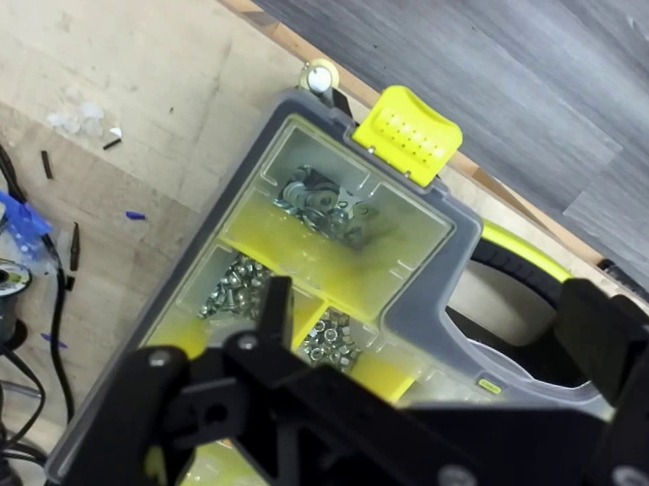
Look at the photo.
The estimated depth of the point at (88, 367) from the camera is 438 millimetres.
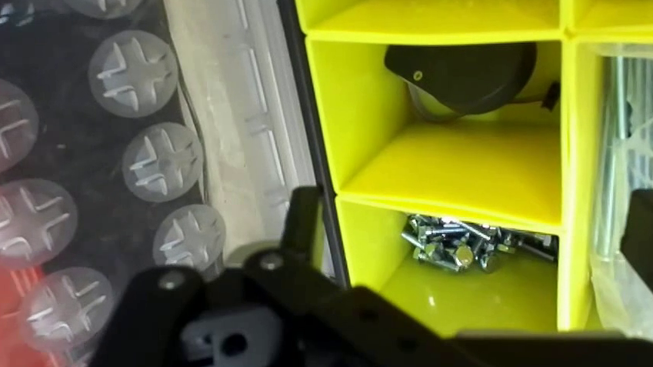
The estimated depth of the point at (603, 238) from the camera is 267 millimetres.
